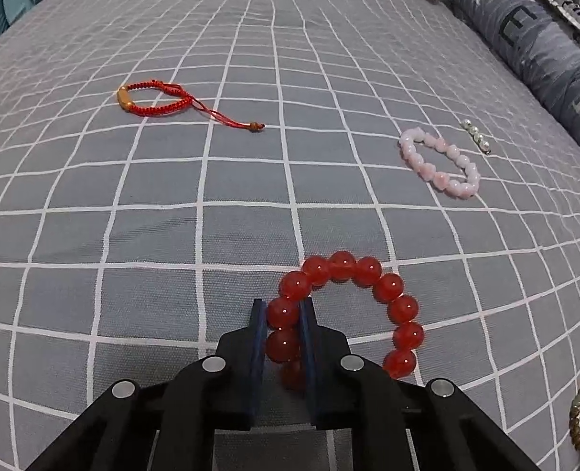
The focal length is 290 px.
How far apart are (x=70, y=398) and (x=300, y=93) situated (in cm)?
26.7

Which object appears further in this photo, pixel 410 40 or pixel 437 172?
pixel 410 40

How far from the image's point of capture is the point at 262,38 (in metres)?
0.323

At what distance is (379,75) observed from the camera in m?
0.303

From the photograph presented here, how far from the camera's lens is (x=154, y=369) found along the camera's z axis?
10.2cm

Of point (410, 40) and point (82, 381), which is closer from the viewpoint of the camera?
point (82, 381)

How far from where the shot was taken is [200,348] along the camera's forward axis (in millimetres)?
111

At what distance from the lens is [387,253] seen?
15.1 cm

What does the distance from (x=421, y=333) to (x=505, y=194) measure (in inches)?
6.78

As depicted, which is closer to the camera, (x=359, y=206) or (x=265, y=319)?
(x=265, y=319)

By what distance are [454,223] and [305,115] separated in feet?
0.445

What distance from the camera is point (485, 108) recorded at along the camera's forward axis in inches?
13.15

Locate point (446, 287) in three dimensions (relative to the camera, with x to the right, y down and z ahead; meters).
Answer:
(0.088, 0.028, 0.146)

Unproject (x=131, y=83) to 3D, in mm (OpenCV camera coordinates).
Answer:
(-148, -144, 220)

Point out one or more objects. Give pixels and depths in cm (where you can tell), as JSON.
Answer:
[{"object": "bed", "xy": [236, 175], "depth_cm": 16.6}, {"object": "red bead bracelet", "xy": [346, 308]}]

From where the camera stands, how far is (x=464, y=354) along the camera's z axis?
0.126 m

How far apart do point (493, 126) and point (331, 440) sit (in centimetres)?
39.0

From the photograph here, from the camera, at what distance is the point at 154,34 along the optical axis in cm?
31.6
